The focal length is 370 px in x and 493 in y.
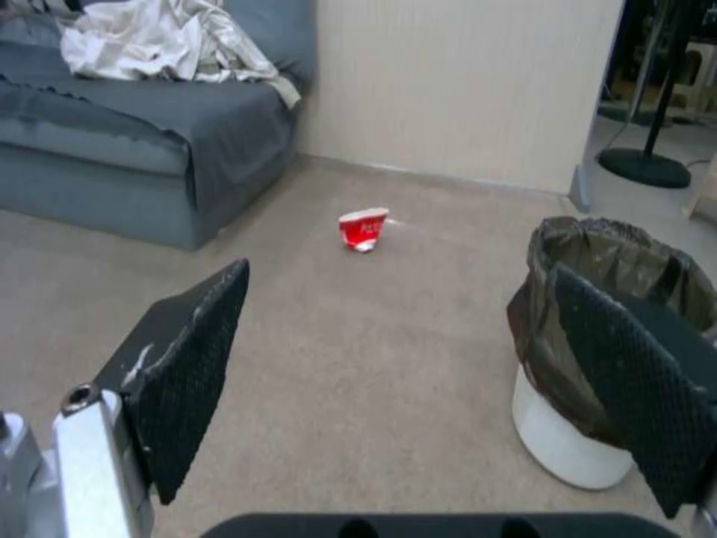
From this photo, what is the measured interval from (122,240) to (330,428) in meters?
0.779

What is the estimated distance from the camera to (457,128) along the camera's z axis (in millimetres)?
1540

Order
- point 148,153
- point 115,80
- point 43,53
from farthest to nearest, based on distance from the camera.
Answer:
point 43,53, point 115,80, point 148,153

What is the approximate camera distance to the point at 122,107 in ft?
2.941

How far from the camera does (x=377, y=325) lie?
2.768 ft

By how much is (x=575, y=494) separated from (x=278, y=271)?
2.407ft

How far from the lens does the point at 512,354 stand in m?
0.812

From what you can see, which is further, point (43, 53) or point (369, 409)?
point (43, 53)

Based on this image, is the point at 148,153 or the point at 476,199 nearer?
the point at 148,153

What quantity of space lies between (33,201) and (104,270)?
0.392 metres

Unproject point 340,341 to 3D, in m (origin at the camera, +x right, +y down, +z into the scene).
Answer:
(-0.040, 0.112, 0.786)

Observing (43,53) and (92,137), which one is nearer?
(92,137)

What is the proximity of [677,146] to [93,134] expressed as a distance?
3164mm

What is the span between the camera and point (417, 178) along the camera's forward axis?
61.62 inches

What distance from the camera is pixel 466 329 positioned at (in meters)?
0.863

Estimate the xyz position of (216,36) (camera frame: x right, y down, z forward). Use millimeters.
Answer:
(-482, -598, 1231)

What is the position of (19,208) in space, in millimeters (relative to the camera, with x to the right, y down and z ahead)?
(-1014, -145, 1081)

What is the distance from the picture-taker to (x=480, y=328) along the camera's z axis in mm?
869

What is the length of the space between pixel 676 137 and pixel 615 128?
415 mm

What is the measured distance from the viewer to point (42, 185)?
1.032 metres

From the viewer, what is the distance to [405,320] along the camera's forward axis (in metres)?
0.867

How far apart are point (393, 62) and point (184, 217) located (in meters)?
0.967

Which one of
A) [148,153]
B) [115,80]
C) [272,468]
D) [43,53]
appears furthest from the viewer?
[43,53]
